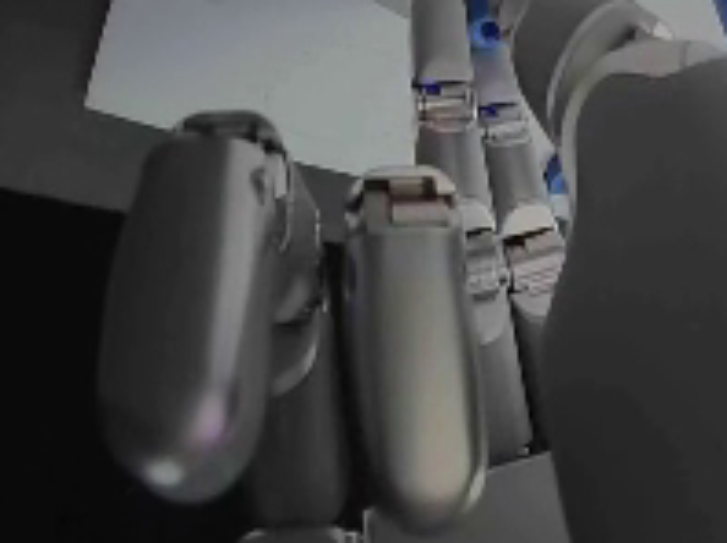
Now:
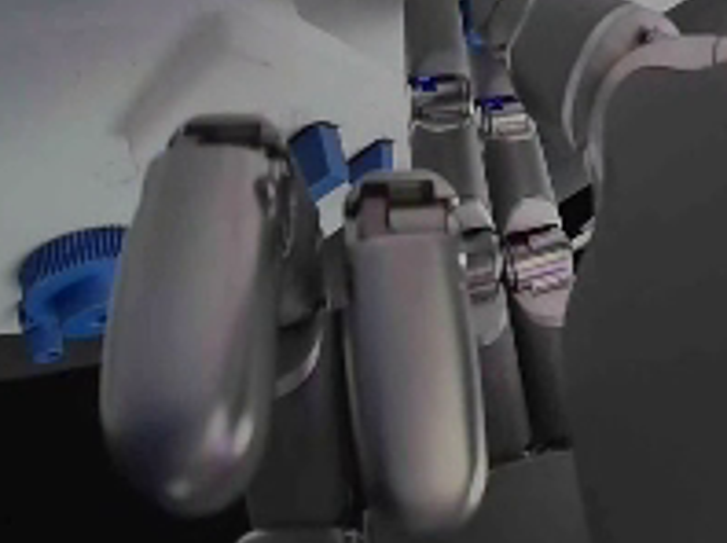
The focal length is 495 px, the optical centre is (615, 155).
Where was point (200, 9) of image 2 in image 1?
out of view
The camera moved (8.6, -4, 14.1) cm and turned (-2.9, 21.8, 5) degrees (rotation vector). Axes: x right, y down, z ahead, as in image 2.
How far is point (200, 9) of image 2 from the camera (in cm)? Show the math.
Match in image 1: out of view, so can't triangulate
Depth ≈ 8.9 cm
